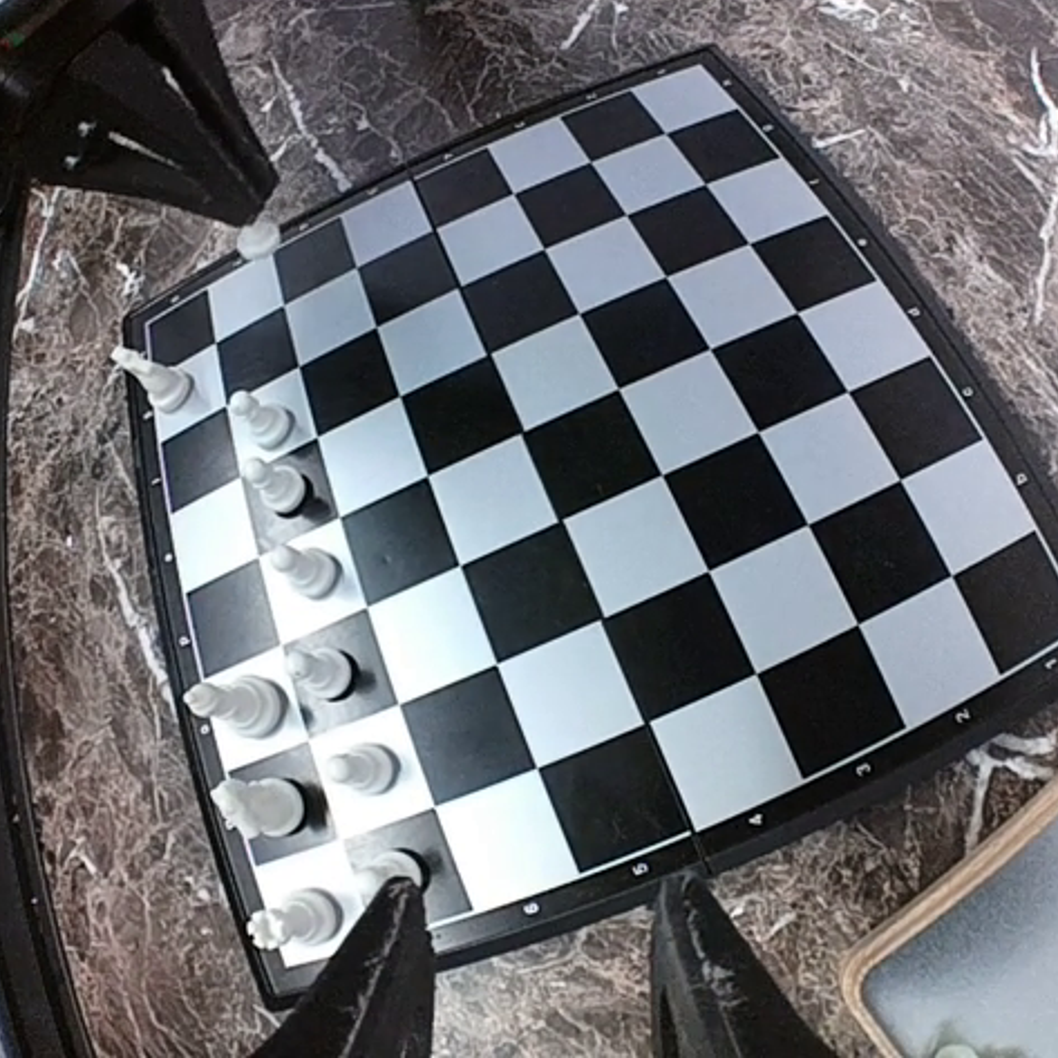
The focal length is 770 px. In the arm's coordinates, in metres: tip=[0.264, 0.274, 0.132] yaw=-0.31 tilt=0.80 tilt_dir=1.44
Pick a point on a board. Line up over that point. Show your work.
Board: pixel (701, 544)
Spot straight below the gripper: (614, 848)
Error right in the picture ≈ 0.026 m
Error up in the picture ≈ 0.083 m
Picture right, in the arm's axes = (cos(yaw), sin(yaw)) = (cos(-0.31), sin(-0.31)) = (0.952, -0.305)
Picture up, in the arm's axes = (-sin(yaw), cos(yaw)) = (0.305, 0.952)
Move = error right * picture right + error up * picture up = 0.026 * (0.952, -0.305) + 0.083 * (0.305, 0.952) = (0.050, 0.071) m
New position = tip + move = (0.264, 0.274) + (0.050, 0.071) = (0.314, 0.345) m
Length of the move = sqrt(0.050^2 + 0.071^2) = 0.087 m
Already lined up (within 0.02 m)? 0.087 >= 0.02, so no
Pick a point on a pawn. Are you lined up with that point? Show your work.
Pawn: pixel (269, 426)
Spot straight below the gripper: (614, 848)
Error right in the picture ≈ -0.111 m
Error up in the picture ≈ 0.131 m
Picture right, in the arm's axes = (cos(yaw), sin(yaw)) = (cos(-0.31), sin(-0.31)) = (0.952, -0.305)
Picture up, in the arm's axes = (-sin(yaw), cos(yaw)) = (0.305, 0.952)
Move = error right * picture right + error up * picture up = -0.111 * (0.952, -0.305) + 0.131 * (0.305, 0.952) = (-0.066, 0.159) m
New position = tip + move = (0.264, 0.274) + (-0.066, 0.159) = (0.198, 0.433) m
Length of the move = sqrt((-0.066)^2 + 0.159^2) = 0.172 m
Lined up (within 0.02 m)? 0.172 >= 0.02, so no
